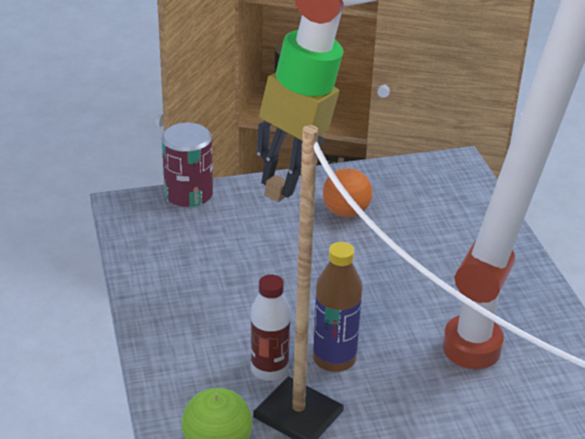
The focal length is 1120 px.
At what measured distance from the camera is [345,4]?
1.280 metres

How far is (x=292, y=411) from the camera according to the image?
1.351 m

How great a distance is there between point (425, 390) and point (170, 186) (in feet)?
1.686

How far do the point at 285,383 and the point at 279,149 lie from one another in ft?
0.975

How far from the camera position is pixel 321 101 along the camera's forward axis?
4.414ft

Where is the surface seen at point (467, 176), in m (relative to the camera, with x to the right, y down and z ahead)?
(0.277, -0.067, 1.780)

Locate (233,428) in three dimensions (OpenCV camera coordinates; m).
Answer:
(-0.066, 0.235, 1.267)

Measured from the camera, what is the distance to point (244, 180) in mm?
1756

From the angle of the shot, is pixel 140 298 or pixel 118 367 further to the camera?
pixel 118 367

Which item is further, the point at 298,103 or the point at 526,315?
the point at 526,315

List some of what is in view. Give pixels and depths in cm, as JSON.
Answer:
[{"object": "bottle", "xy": [337, 311], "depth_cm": 136.4}]

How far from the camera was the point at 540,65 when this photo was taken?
1.184 metres

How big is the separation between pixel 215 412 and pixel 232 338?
8.34 inches

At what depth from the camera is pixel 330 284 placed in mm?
1352

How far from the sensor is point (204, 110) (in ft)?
7.953

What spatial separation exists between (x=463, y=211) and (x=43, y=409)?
107.2cm

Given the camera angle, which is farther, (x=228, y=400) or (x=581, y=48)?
(x=228, y=400)

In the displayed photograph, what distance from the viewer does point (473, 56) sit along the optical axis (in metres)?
2.367
